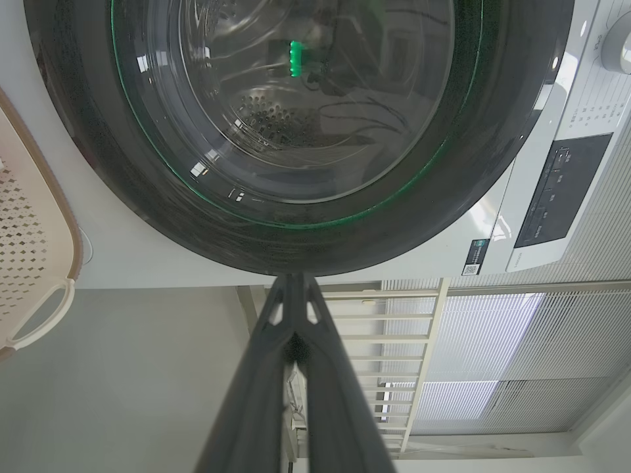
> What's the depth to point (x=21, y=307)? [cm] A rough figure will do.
41
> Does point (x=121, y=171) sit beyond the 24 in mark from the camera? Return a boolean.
false
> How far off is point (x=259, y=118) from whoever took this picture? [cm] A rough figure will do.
42
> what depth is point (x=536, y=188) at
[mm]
426
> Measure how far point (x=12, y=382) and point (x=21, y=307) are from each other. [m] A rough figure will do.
0.15
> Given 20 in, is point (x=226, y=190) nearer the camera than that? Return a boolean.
true
